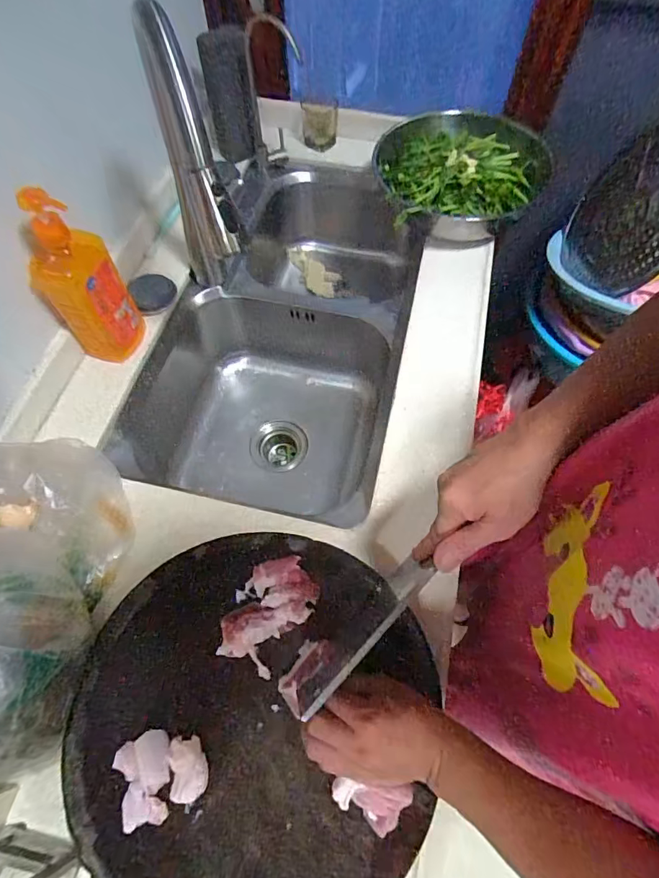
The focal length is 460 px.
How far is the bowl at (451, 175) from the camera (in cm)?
81.2
